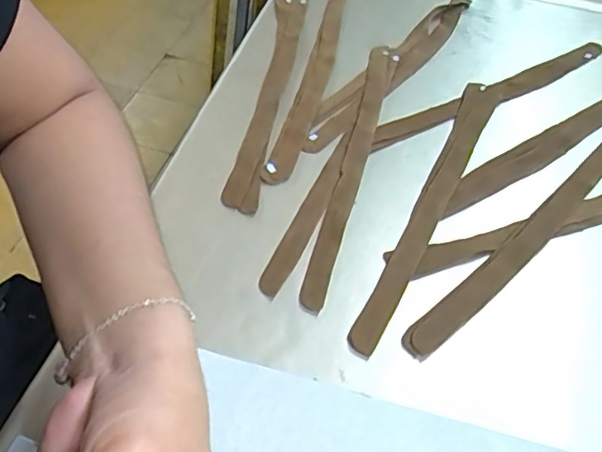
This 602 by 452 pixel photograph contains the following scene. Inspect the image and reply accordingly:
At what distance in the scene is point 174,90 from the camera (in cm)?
167.4

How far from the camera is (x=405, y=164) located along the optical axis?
0.483 m

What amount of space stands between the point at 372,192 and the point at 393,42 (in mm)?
206

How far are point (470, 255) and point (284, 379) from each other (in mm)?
170

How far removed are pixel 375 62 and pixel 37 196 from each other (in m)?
0.370

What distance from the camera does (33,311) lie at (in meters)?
0.387

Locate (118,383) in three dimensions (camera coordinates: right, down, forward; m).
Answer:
(-0.064, 0.055, 0.199)

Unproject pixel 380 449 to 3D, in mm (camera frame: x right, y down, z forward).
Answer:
(46, 129, 335)

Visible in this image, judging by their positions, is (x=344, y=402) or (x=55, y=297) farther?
(x=344, y=402)

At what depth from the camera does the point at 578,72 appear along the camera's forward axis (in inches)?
23.12

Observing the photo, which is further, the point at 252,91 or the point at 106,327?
the point at 252,91

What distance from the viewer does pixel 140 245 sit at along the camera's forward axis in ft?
0.884

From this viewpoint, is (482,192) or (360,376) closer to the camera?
(360,376)

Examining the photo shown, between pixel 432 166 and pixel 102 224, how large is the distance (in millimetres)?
297

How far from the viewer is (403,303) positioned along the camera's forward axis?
1.307 feet

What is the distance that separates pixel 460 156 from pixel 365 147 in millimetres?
81

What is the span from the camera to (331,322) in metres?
0.383

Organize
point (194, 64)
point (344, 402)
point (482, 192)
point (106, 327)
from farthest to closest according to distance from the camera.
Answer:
point (194, 64) > point (482, 192) > point (344, 402) > point (106, 327)

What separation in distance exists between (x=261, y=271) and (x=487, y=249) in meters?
0.169

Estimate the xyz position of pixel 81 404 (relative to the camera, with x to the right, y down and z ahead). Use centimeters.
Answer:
(-8.1, 6.5, 21.0)

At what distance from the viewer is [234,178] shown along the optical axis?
0.460 meters

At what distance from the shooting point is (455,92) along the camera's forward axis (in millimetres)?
547

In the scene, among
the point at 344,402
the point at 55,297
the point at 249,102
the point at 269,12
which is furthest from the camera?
the point at 269,12
